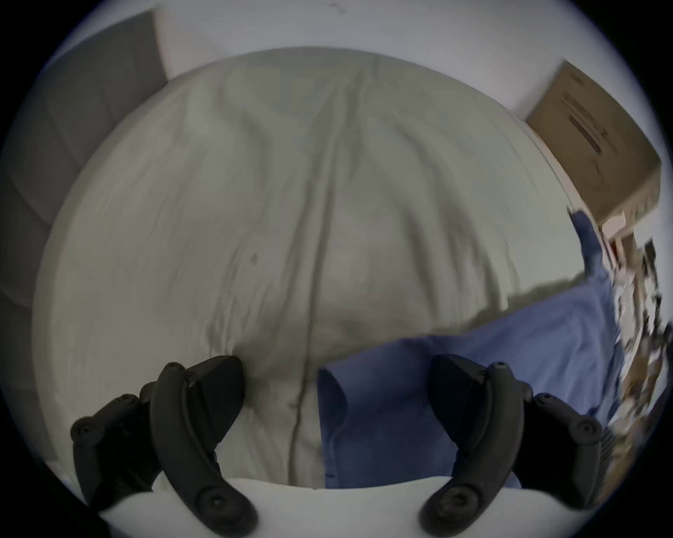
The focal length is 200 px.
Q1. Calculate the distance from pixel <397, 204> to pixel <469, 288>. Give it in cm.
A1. roughly 6.7 centimeters

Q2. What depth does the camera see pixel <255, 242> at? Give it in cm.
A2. roughly 9.8 centimeters

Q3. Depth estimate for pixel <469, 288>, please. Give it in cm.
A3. roughly 9.9 centimeters

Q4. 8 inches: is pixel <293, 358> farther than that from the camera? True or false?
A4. false

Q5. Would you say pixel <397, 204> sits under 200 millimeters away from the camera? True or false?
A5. true

